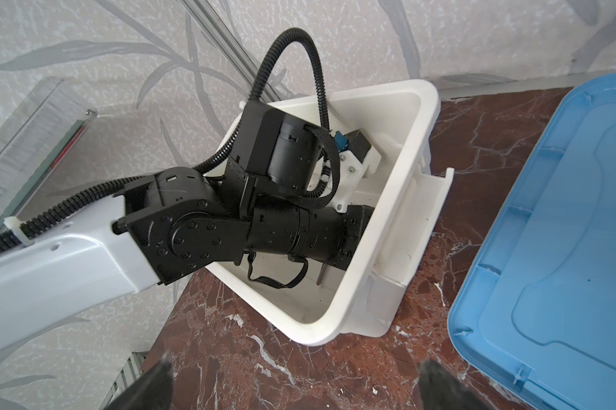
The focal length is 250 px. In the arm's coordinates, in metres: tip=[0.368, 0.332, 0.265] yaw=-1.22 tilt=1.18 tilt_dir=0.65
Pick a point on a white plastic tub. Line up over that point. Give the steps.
White plastic tub: pixel (348, 301)
Going straight down, the gripper lands at: (432, 398)
Error right in the picture ≈ -0.007 m
Error up in the picture ≈ 0.050 m
Picture right, in the arm's axes = (cos(yaw), sin(yaw)) = (cos(-1.22), sin(-1.22)) = (0.344, -0.939)
Picture up, in the arm's axes = (-sin(yaw), cos(yaw)) = (0.939, 0.344)
Move = error right × picture right + error up × picture up = -0.007 × (0.344, -0.939) + 0.050 × (0.939, 0.344) = (0.045, 0.024) m
New position = tip + move = (0.368, 0.332) + (0.045, 0.024) = (0.413, 0.356) m
Length of the move = √(0.045² + 0.024²) = 0.051 m
Already lined up (within 0.02 m)? 0.051 ≥ 0.02, so no
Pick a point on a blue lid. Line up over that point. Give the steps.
Blue lid: pixel (545, 312)
Going straight down, the gripper lands at: (432, 398)
Error right in the picture ≈ 0.119 m
Error up in the picture ≈ 0.060 m
Picture right, in the arm's axes = (cos(yaw), sin(yaw)) = (cos(-1.22), sin(-1.22)) = (0.344, -0.939)
Picture up, in the arm's axes = (-sin(yaw), cos(yaw)) = (0.939, 0.344)
Move = error right × picture right + error up × picture up = 0.119 × (0.344, -0.939) + 0.060 × (0.939, 0.344) = (0.097, -0.091) m
New position = tip + move = (0.368, 0.332) + (0.097, -0.091) = (0.465, 0.241) m
Length of the move = √(0.097² + (-0.091)²) = 0.133 m
Already lined up (within 0.02 m)? 0.133 ≥ 0.02, so no
